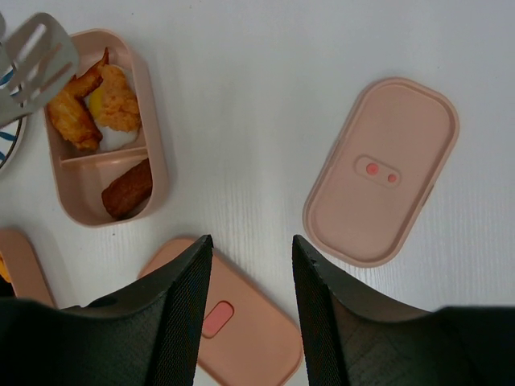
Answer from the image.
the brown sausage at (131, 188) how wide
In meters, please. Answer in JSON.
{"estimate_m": 0.034}
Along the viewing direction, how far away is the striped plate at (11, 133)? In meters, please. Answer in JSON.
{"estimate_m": 0.347}
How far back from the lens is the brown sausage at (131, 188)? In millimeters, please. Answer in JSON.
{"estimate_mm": 318}
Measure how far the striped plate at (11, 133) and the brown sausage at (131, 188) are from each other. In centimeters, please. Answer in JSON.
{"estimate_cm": 16.2}
